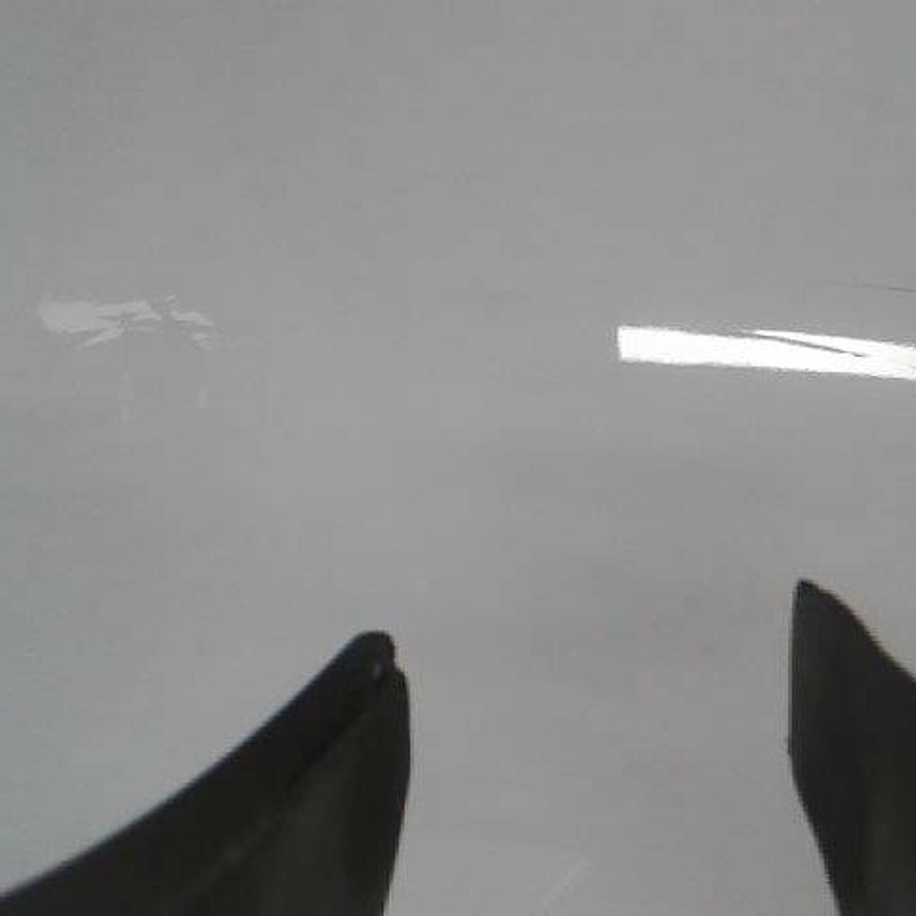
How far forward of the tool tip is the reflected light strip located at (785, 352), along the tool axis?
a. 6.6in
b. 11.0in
b.
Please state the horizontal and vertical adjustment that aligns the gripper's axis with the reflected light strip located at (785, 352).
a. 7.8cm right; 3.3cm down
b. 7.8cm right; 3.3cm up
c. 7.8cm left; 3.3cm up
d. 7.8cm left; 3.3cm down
a.
